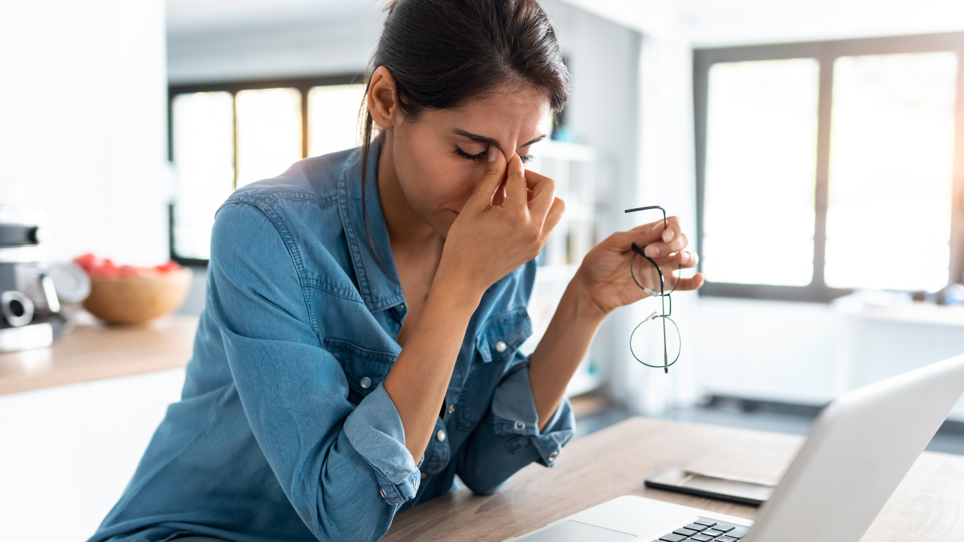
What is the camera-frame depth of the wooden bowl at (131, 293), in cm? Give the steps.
Edge pixels: (83, 302), (187, 292)
Actual span across the line of sight: about 29.0 cm
Span in the image = sqrt((187 - 83)^2 + (302 - 292)^2) = 104 px
Focal length: about 780 px
Distance = focal length * actual span / span in the image = 780 * 29.0 / 104 = 217.5 cm
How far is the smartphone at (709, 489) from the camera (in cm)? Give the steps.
Edge pixels: (650, 476), (770, 495)
Actual span across the line of sight: about 16.3 cm
Span in the image = sqrt((770 - 650)^2 + (495 - 476)^2) = 121 px
Distance = focal length * actual span / span in the image = 780 * 16.3 / 121 = 105.1 cm
